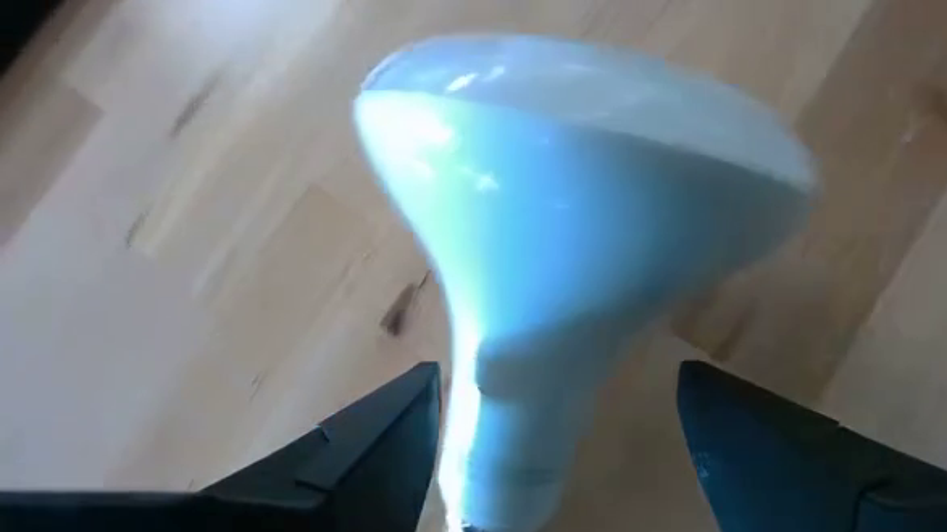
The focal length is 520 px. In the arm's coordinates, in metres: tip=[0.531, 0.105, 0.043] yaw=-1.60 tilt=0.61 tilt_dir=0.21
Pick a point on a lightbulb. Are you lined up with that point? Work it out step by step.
Lightbulb: pixel (567, 258)
Where the gripper would land, going straight down: (567, 385)
Offset right in the picture ≈ 0.003 m
Offset up in the picture ≈ 0.017 m
Picture right, in the arm's axes = (cos(yaw), sin(yaw)) = (cos(-1.60), sin(-1.60)) = (-0.029, -1.000)
Picture up, in the arm's axes = (-sin(yaw), cos(yaw)) = (1.000, -0.029)
Move = offset right × picture right + offset up × picture up = 0.003 × (-0.029, -1.000) + 0.017 × (1.000, -0.029) = (0.017, -0.003) m
Target = tip + move = (0.531, 0.105) + (0.017, -0.003) = (0.548, 0.102) m
Length of the move = √(0.017² + (-0.003)²) = 0.017 m
Lined up (within 0.02 m)? 0.017 < 0.02, so yes
